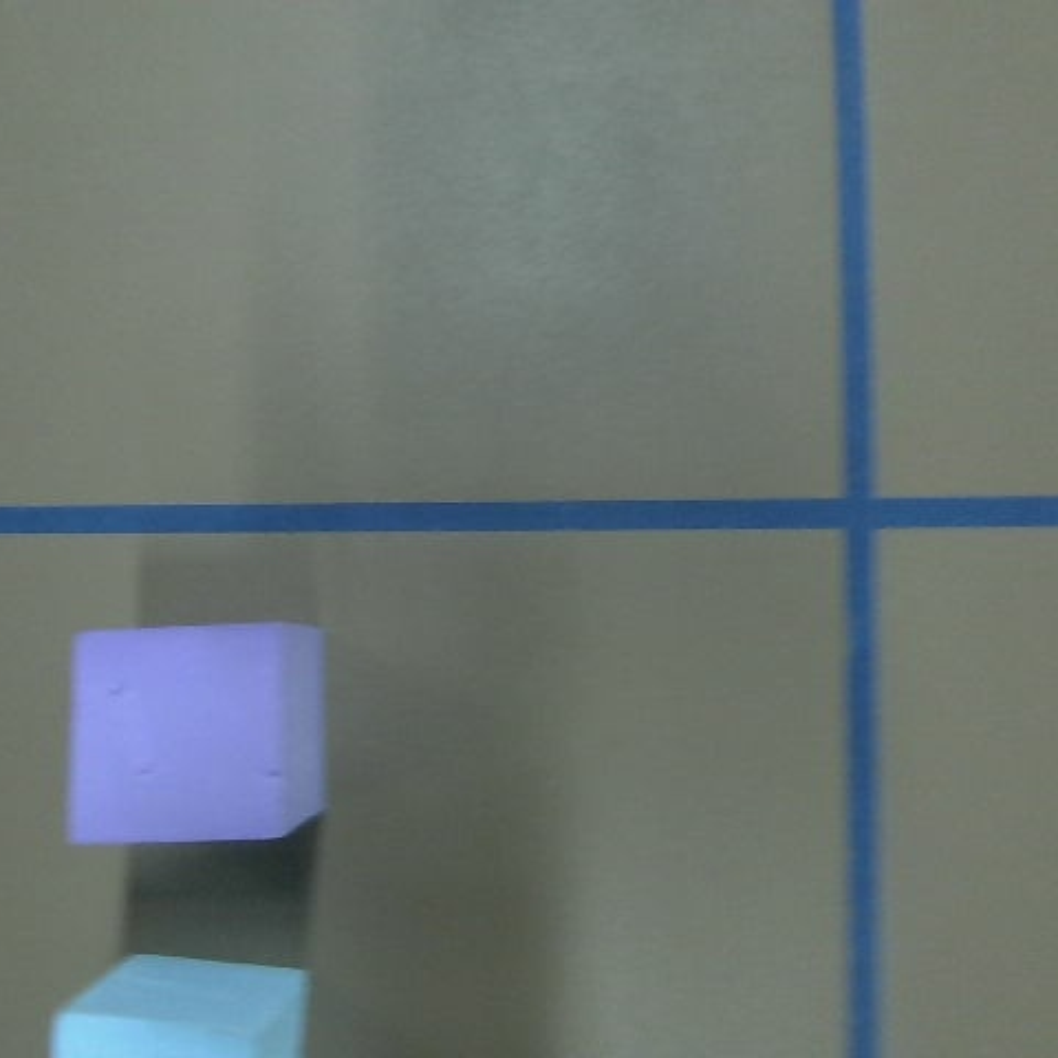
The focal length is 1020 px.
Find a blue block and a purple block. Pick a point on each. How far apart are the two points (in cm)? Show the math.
Blue block: pixel (234, 1019), depth: about 30.1 cm
Purple block: pixel (195, 721), depth: about 30.6 cm
Gap across the image: about 8.8 cm
Depth gap = 30.6 - 30.1 = 0.5 cm
Straight-line distance = sqrt(gap across the image^2 + depth gap^2) = sqrt(8.8^2 + 0.5^2) = 8.8 cm
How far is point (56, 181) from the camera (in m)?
0.393
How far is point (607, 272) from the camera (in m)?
0.374
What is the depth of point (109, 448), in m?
0.380
